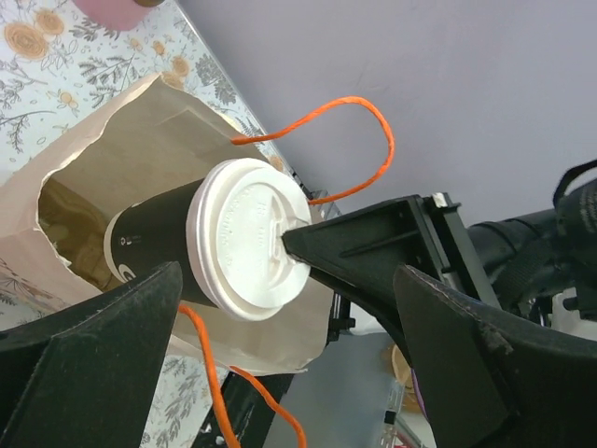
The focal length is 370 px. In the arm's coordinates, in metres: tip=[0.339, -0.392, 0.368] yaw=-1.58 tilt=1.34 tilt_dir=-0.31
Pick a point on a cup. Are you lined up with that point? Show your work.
Cup: pixel (220, 224)
Going straight down, the gripper lands at: (217, 282)
Error right in the picture ≈ -0.005 m
Error up in the picture ≈ 0.027 m
Picture right, in the arm's axes = (cos(yaw), sin(yaw)) = (cos(-1.58), sin(-1.58)) = (-0.009, -1.000)
Picture up, in the arm's axes = (-sin(yaw), cos(yaw)) = (1.000, -0.009)
Move = error right × picture right + error up × picture up = -0.005 × (-0.009, -1.000) + 0.027 × (1.000, -0.009) = (0.027, 0.005) m
New position = tip + move = (0.339, -0.392) + (0.027, 0.005) = (0.366, -0.387) m
Distance to move = √(0.027² + 0.005²) = 0.027 m
Lined up (within 0.02 m)? 0.027 ≥ 0.02, so no
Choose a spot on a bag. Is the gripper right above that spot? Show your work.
Bag: pixel (154, 140)
Going straight down, the gripper lands at: (217, 282)
Error right in the picture ≈ 0.006 m, after correcting for the viewing angle (in raw pixels, the point is left of the landing spot)
Error up in the picture ≈ 0.115 m
Picture right, in the arm's axes = (cos(yaw), sin(yaw)) = (cos(-1.58), sin(-1.58)) = (-0.009, -1.000)
Picture up, in the arm's axes = (-sin(yaw), cos(yaw)) = (1.000, -0.009)
Move = error right × picture right + error up × picture up = 0.006 × (-0.009, -1.000) + 0.115 × (1.000, -0.009) = (0.115, -0.007) m
New position = tip + move = (0.339, -0.392) + (0.115, -0.007) = (0.454, -0.399) m
Distance to move = √(0.115² + (-0.007)²) = 0.115 m
Lined up (within 0.02 m)? 0.115 ≥ 0.02, so no
